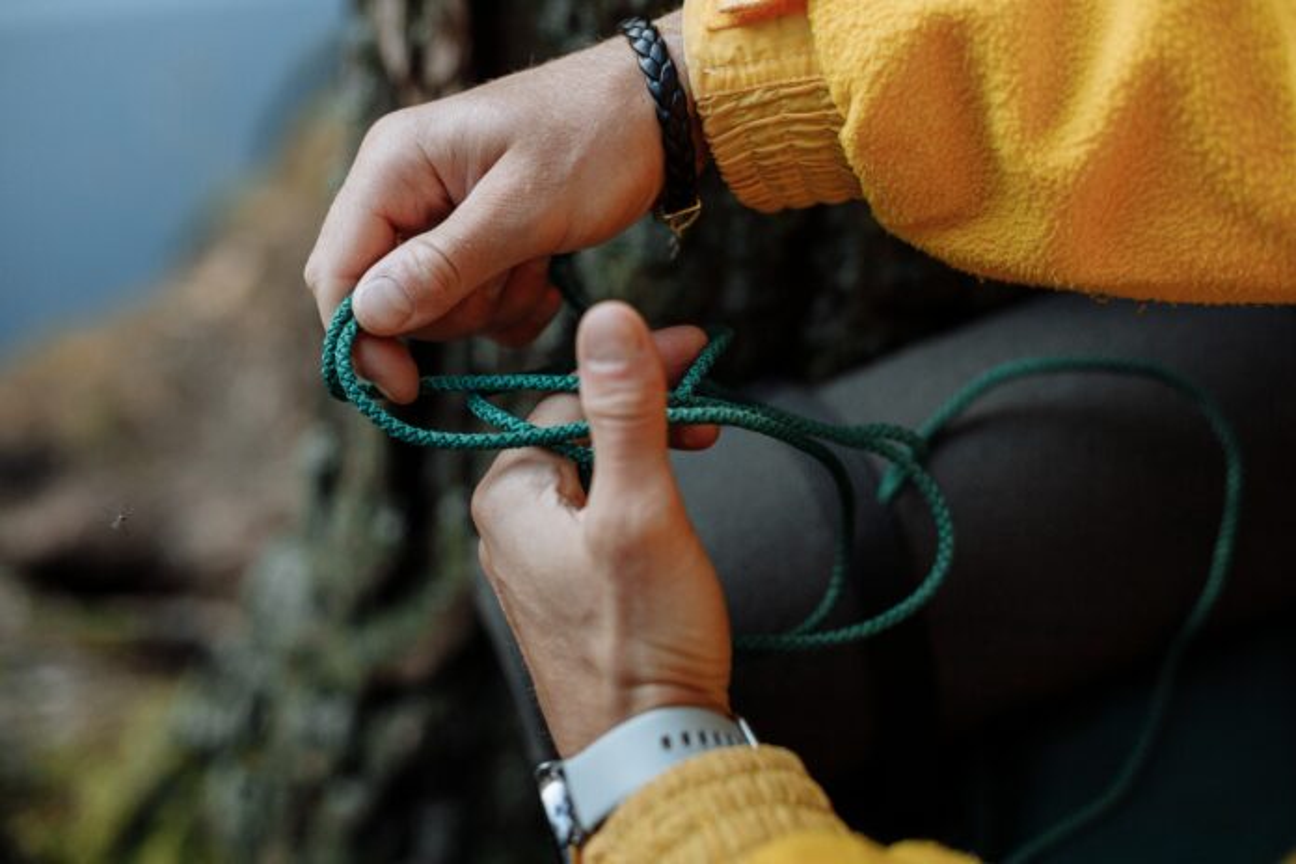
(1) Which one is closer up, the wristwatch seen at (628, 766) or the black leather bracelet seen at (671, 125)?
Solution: the wristwatch
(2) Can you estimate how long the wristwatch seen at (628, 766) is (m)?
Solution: approximately 0.060m
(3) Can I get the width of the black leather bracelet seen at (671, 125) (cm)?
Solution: approximately 1.0cm
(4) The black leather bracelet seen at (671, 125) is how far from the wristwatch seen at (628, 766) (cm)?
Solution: approximately 20.7cm
